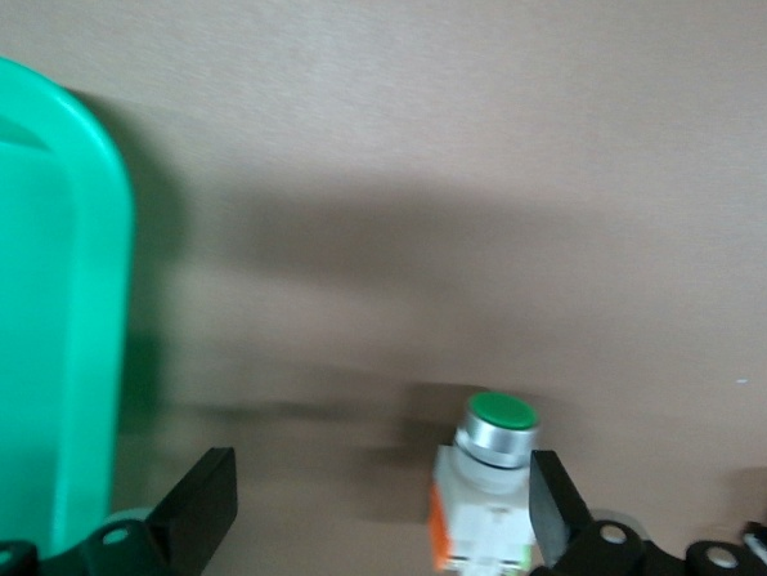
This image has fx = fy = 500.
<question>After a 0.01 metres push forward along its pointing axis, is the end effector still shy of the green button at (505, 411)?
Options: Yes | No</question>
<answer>Yes</answer>
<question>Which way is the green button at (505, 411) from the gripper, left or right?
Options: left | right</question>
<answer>right</answer>
